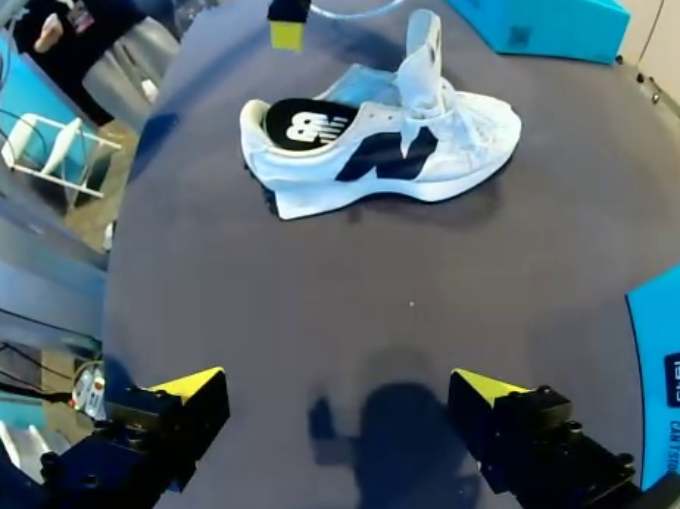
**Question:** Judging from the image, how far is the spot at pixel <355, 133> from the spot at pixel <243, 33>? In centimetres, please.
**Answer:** 55.1 centimetres.

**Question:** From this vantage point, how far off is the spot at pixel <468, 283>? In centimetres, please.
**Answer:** 27.1 centimetres.

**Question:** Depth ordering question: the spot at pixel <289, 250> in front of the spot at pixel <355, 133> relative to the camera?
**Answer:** No.

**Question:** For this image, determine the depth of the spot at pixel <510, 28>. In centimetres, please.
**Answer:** 33.2 centimetres.

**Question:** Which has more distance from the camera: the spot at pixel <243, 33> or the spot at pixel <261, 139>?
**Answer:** The spot at pixel <243, 33>.

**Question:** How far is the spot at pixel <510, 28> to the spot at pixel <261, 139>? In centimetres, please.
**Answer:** 42.7 centimetres.

